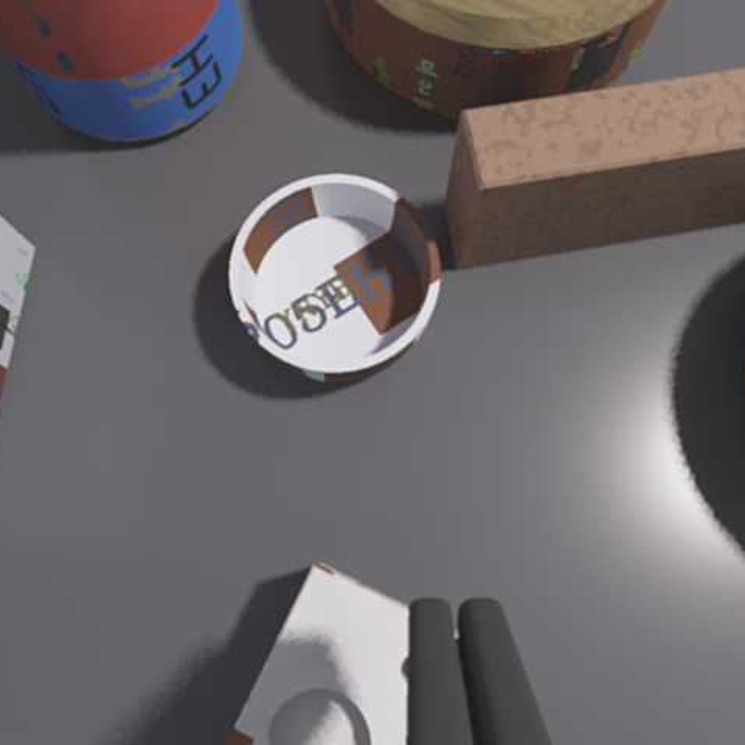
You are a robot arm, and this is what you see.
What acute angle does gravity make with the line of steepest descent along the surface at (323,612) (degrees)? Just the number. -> 90
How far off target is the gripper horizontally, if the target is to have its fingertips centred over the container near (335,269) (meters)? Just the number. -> 0.072
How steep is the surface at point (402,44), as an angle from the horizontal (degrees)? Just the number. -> 90
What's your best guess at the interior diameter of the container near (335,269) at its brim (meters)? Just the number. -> 0.040
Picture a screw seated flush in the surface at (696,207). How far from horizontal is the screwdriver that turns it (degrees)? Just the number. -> 0
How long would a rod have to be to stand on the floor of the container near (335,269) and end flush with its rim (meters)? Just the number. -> 0.013
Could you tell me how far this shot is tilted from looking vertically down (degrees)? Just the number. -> 14
